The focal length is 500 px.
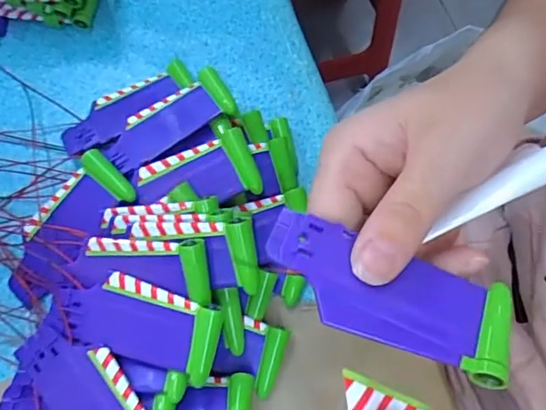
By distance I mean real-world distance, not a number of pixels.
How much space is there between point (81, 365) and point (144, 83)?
0.583ft

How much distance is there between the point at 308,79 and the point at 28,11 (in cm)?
19.0

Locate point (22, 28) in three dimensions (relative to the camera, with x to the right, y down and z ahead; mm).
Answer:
(-170, -120, 341)

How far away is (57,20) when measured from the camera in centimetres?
33.7

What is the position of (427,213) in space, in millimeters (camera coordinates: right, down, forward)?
(53, 3, 171)

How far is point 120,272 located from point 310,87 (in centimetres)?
17.7

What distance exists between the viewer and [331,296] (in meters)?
0.17

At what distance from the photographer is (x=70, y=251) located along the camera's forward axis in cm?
26.2

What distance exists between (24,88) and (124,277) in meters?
0.16

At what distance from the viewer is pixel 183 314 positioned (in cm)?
23.9

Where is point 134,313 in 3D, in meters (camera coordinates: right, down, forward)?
(-0.067, 0.053, 0.245)

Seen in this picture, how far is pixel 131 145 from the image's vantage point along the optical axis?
0.29 metres

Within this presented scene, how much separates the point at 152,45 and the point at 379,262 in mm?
247

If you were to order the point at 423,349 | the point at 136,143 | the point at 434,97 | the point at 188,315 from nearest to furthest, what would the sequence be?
the point at 423,349 → the point at 434,97 → the point at 188,315 → the point at 136,143

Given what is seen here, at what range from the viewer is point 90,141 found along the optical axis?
1.007 ft

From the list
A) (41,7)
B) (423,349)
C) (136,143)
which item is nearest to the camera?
(423,349)

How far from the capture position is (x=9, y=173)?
0.990 feet

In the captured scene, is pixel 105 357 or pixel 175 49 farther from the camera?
pixel 175 49

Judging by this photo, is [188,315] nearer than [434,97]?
No

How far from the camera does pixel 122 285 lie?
0.25 m

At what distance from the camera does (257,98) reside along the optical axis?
0.34 metres

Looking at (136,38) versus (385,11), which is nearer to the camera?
(136,38)

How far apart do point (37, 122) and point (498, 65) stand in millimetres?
270
